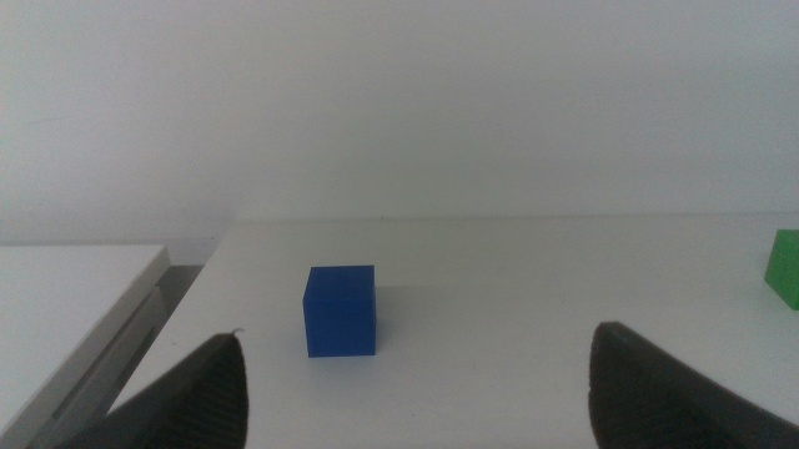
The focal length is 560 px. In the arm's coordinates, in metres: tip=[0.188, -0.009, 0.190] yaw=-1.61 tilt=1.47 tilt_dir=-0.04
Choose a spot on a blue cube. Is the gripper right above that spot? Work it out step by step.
Blue cube: at (340, 288)
Spot straight below the gripper: below the image
Gap right in the image ≈ -0.045 m
Gap up in the image ≈ 0.259 m
Image right, in the arm's axes = (cos(yaw), sin(yaw)) = (cos(-1.61), sin(-1.61)) = (-0.039, -0.999)
Image up, in the arm's axes = (-sin(yaw), cos(yaw)) = (0.999, -0.039)
Move = gap right × image right + gap up × image up = -0.045 × (-0.039, -0.999) + 0.259 × (0.999, -0.039) = (0.260, 0.035) m
New position = tip + move = (0.188, -0.009) + (0.260, 0.035) = (0.448, 0.026) m
Distance to move = √(0.260² + 0.035²) = 0.262 m
Lined up (within 0.02 m)? 0.262 ≥ 0.02, so no
